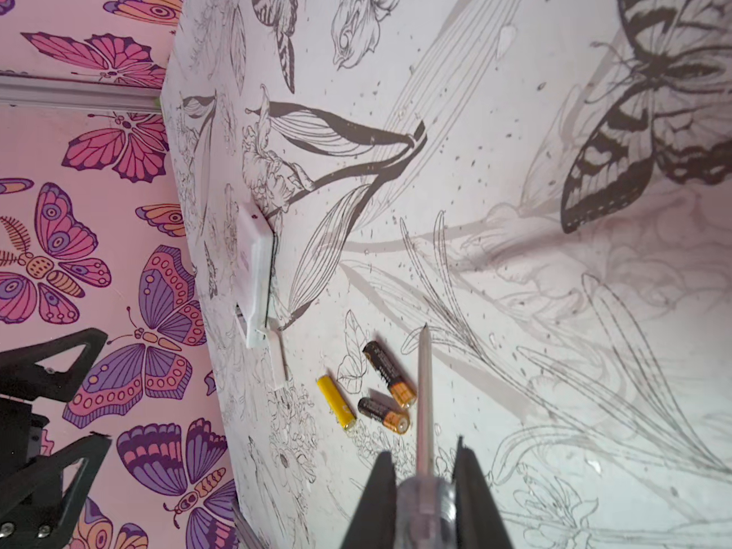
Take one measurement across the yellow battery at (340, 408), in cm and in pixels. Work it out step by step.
Real span ≈ 4.3 cm
Opposite edges: (322, 377), (351, 426)
Span in pixels = √((351 - 322)² + (426 - 377)²) = 57 px
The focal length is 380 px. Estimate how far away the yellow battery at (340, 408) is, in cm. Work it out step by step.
Depth = focal length × real span / span in pixels = 380 × 4.3 / 57 = 28.7 cm
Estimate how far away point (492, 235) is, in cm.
15.5
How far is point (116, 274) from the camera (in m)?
0.660
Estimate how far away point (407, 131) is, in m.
0.185
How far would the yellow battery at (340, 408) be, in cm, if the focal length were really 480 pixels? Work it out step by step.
Depth = focal length × real span / span in pixels = 480 × 4.3 / 57 = 36.2 cm
